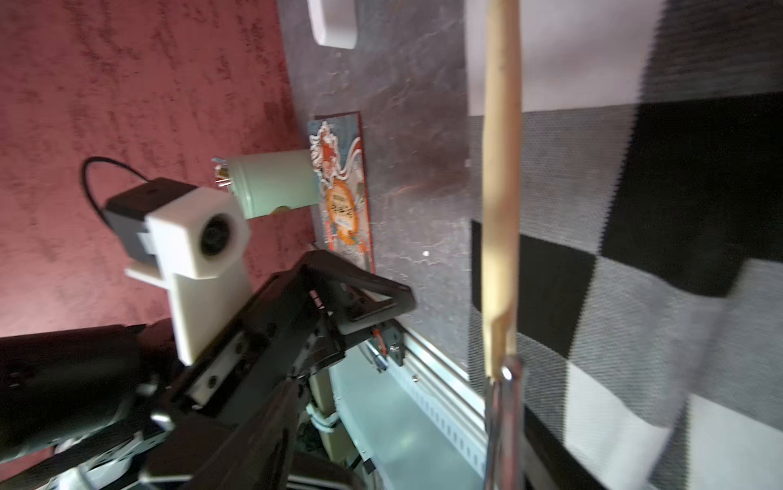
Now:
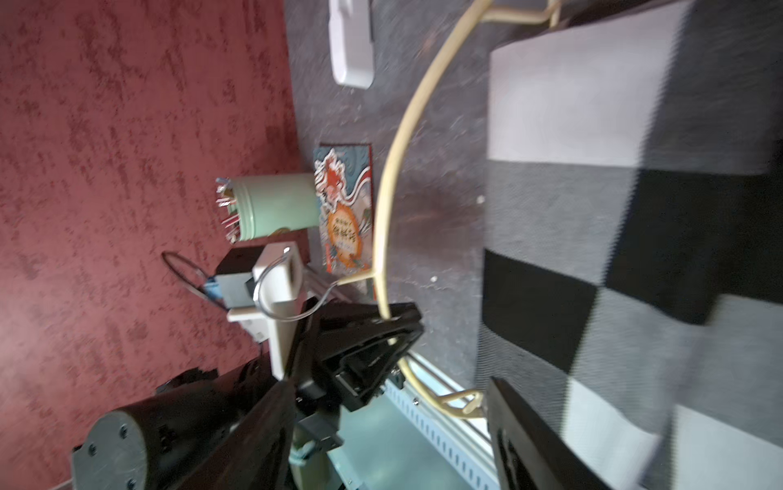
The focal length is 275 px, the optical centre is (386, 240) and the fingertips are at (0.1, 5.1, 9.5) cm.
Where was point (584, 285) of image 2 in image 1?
[580, 255]
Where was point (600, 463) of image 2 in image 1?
[603, 459]
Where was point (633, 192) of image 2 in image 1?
[632, 137]
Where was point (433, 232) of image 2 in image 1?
[423, 202]
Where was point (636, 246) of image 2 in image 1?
[638, 204]
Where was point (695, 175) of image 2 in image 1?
[709, 102]
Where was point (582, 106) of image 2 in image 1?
[571, 38]
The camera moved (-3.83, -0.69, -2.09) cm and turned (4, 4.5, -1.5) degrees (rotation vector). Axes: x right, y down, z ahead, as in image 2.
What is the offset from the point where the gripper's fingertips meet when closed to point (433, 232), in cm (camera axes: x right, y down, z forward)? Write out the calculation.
Match in image 1: (423, 202)
Lens distortion: small
Without the rotation = (423, 202) rotated by (-4, -4.5, 1.5) degrees = (402, 222)
Shift in x = 402 − 433 = -31 px
Pixels from centre = 402 − 386 = 16 px
Depth = (focal length × move right − pixels from centre × move ahead) / shift = (275 × (-3.83) − 16 × (-2.09)) / (-31) = (-1053.25 − (-33.44)) / (-31) = -1019.81 / (-31) = 32.9 cm
Right of the camera = (x − centre x) × depth / focal length = (433 − 386) × 32.9 / 275 = 5.6 cm
Down from the camera = (y − centre y) × depth / focal length = (232 − 240) × 32.9 / 275 = -1.0 cm
Offset = (right, down, depth) − fingertips = (5.6, -1.0, 32.9) − (0.1, 5.1, 9.5) = (5.5, -6.1, 23.4) cm
Between the fingers? no
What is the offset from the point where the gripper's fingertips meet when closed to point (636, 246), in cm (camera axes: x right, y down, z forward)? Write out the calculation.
Match in image 1: (638, 204)
Lens distortion: small
Without the rotation = (638, 204) rotated by (-4, -4.5, 1.5) degrees = (600, 231)
Shift in x = 600 − 636 = -36 px
Pixels from centre = 600 − 386 = 214 px
Depth = (focal length × move right − pixels from centre × move ahead) / shift = (275 × (-3.83) − 214 × (-2.09)) / (-36) = (-1053.25 − (-447.26)) / (-36) = -605.99 / (-36) = 16.8 cm
Right of the camera = (x − centre x) × depth / focal length = (636 − 386) × 16.8 / 275 = 15.3 cm
Down from the camera = (y − centre y) × depth / focal length = (246 − 240) × 16.8 / 275 = 0.4 cm
Offset = (right, down, depth) − fingertips = (15.3, 0.4, 16.8) − (0.1, 5.1, 9.5) = (15.2, -4.7, 7.3) cm
Between the fingers? no
